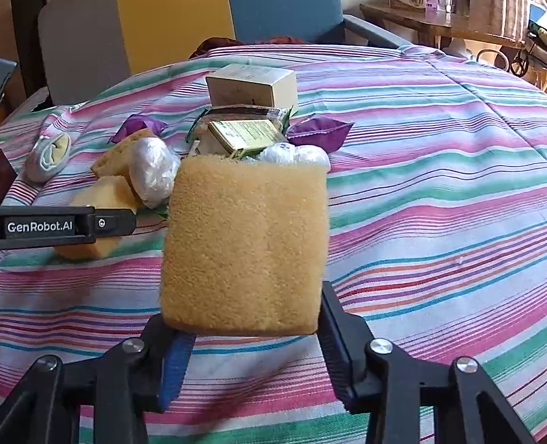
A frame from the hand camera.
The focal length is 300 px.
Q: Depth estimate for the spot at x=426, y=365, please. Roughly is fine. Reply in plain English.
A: About 3 in.
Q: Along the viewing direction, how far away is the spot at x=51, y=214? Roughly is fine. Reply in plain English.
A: 4 in or so.
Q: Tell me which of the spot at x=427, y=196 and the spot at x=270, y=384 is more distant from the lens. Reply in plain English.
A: The spot at x=427, y=196, I'd say.
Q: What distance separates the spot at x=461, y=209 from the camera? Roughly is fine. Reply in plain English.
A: Looks like 8 in.
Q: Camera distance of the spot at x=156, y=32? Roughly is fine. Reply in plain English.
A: The spot at x=156, y=32 sits about 31 in away.
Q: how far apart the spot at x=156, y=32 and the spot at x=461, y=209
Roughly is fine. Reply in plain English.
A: Straight line: 39 in.
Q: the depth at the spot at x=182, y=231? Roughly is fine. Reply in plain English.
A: Around 3 in.
